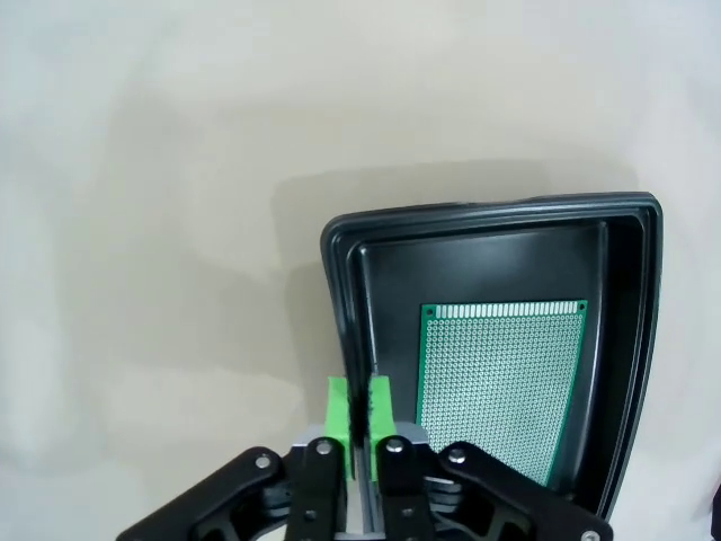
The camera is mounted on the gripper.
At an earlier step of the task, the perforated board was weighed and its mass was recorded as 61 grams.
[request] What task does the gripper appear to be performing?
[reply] The gripper appears to be grasping the side wall of a black tray that holds a perforated circuit board, possibly to move the tray.
[request] Let me check the distance from the surface at 127,281 to the surface at 193,336. Report lengths in centimetres.
[reply] 4 centimeters
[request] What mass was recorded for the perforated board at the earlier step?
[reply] The recorded mass of the perforated board was 61 grams.
[request] What is the depth value of the green perforated BCB seen at 503,379, in centimetres?
[reply] 17 centimeters
[request] Estimate, in the real 3D scene, the distance from the green perforated BCB seen at 503,379 to the surface at 615,117. Report lengths in centimetres.
[reply] 13 centimeters
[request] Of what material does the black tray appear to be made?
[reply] Black plastic
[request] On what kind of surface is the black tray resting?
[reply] A plain, off-white surface
